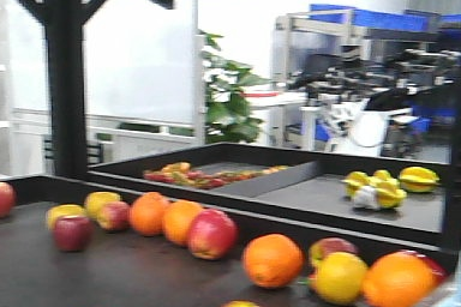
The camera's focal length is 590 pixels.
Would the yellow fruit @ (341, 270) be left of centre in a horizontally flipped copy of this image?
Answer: yes
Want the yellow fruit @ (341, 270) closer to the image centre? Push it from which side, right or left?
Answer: right
